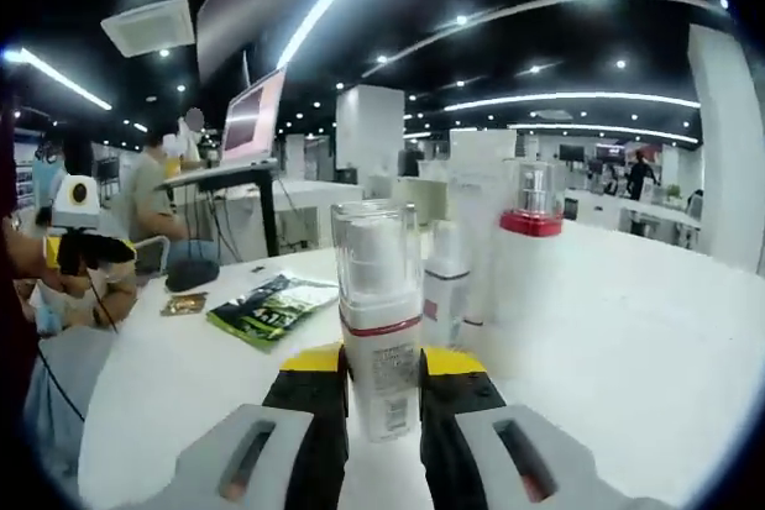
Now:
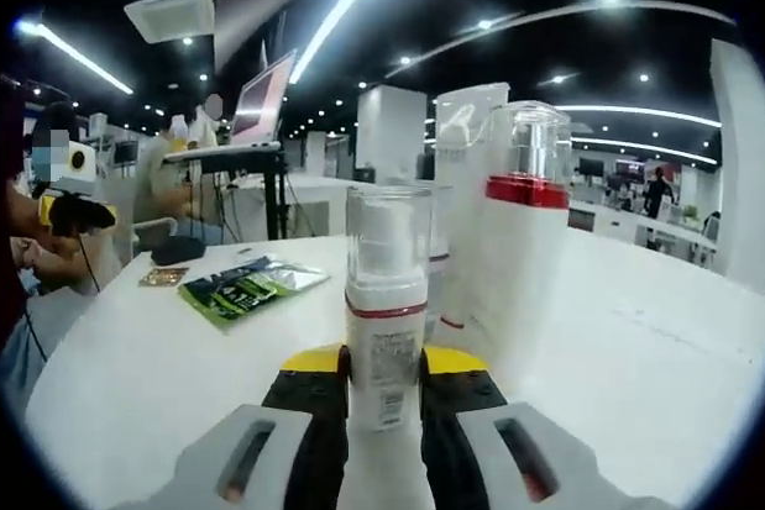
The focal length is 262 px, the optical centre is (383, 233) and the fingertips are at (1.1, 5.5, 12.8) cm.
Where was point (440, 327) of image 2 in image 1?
[463, 327]
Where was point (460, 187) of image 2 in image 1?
[474, 217]
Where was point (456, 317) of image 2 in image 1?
[476, 317]
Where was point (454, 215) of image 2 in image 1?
[470, 240]
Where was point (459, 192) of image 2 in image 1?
[470, 218]
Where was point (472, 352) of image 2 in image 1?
[477, 352]
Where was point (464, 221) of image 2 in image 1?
[479, 244]
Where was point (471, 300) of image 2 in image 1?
[490, 303]
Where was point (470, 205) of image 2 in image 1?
[482, 229]
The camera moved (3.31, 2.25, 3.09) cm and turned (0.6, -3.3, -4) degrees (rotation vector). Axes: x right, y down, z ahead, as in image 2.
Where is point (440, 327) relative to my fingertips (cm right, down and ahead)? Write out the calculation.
In image 1: (463, 327)
Lens distortion: too large to triangulate
Depth ≈ 15.8 cm
Right of the camera ≈ 3.7 cm
Down from the camera ≈ 6.1 cm
From the fingertips = (right, down, depth) - fingertips = (3.7, 6.1, 15.8) - (1.1, 5.5, 12.8) = (2.6, 0.6, 3.0) cm
If I closed now, would that point be between the fingertips? no
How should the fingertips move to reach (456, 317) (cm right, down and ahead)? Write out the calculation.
In image 1: (476, 317)
Lens distortion: too large to triangulate
Depth ≈ 15.3 cm
Right of the camera ≈ 4.6 cm
Down from the camera ≈ 5.3 cm
From the fingertips = (right, down, depth) - fingertips = (4.6, 5.3, 15.3) - (1.1, 5.5, 12.8) = (3.5, -0.2, 2.5) cm
If I closed now, would that point be between the fingertips? no
